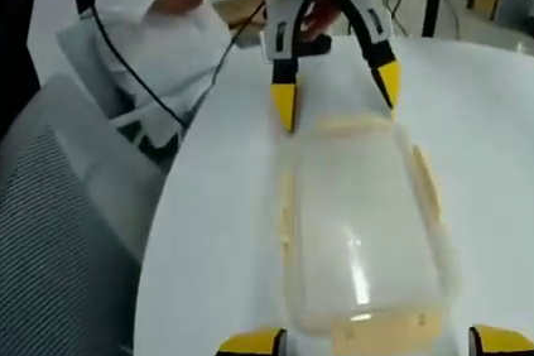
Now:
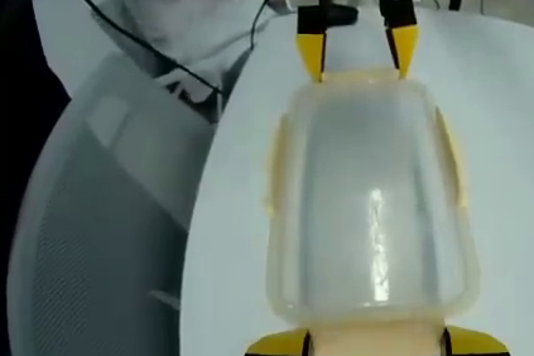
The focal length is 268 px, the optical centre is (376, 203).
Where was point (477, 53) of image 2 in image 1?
[465, 79]
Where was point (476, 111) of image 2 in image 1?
[478, 142]
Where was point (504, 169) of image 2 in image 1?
[522, 207]
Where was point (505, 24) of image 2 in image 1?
[485, 49]
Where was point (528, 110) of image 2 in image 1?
[530, 136]
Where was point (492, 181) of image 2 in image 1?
[513, 222]
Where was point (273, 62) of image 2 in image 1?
[236, 96]
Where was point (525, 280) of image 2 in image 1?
out of view
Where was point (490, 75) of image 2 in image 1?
[483, 101]
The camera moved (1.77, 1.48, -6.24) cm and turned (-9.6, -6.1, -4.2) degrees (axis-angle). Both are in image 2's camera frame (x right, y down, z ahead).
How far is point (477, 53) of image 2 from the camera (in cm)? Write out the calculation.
Same point in image 1: (465, 79)
Lens distortion: too large to triangulate
Depth by eye ≈ 36.3 cm
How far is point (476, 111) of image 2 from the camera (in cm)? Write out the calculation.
Same point in image 1: (478, 142)
Lens distortion: too large to triangulate
Depth by eye ≈ 29.9 cm
